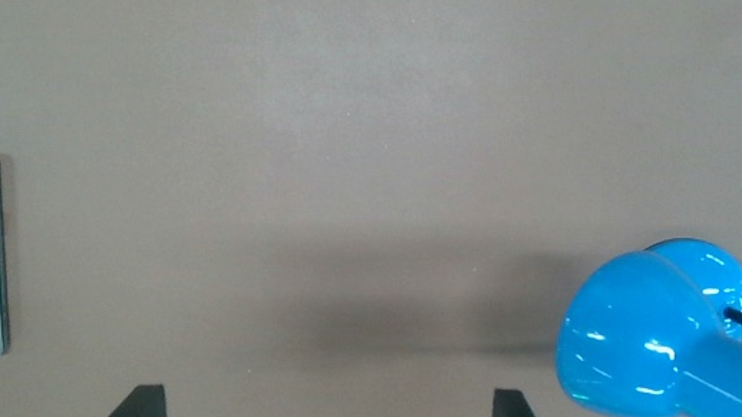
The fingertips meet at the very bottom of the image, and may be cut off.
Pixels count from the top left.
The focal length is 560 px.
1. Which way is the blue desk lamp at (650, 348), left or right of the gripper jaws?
right
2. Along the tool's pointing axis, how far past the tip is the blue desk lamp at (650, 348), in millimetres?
156 millimetres
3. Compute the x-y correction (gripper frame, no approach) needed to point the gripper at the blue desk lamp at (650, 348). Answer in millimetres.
right: 177 millimetres, down: 47 millimetres
